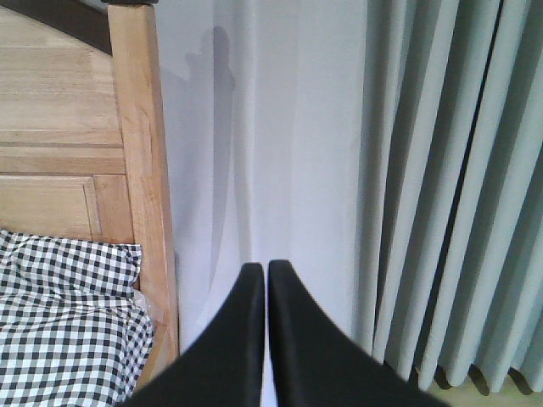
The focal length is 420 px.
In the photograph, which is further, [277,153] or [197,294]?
[197,294]

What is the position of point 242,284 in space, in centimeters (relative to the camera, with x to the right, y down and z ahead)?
(-0.5, 2.4, 10.2)

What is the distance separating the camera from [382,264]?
106.7cm

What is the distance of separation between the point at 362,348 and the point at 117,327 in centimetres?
70.8

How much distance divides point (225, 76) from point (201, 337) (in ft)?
2.641

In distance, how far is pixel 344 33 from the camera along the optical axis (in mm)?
799

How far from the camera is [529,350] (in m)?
1.215

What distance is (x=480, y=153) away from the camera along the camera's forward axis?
933 mm

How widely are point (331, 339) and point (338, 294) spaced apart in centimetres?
90.5

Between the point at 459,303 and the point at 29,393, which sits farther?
the point at 459,303

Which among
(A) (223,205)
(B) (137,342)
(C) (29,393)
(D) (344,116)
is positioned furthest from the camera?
(A) (223,205)

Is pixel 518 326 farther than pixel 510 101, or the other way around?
pixel 518 326

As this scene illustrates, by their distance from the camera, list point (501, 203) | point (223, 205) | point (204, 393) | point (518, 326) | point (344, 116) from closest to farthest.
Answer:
1. point (204, 393)
2. point (344, 116)
3. point (223, 205)
4. point (501, 203)
5. point (518, 326)

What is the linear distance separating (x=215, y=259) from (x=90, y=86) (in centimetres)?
44.4

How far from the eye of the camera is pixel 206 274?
0.954 m

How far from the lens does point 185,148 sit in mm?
894

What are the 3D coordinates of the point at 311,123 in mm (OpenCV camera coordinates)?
(100, -126, 855)

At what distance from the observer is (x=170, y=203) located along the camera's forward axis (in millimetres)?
839

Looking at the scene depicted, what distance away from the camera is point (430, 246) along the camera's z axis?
1039 millimetres

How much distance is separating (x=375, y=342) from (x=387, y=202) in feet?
1.335

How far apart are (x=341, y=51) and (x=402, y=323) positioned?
0.772 meters

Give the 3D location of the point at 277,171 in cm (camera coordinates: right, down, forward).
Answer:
(3.2, -2.8, 87.4)

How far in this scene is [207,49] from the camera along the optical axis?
83.2cm
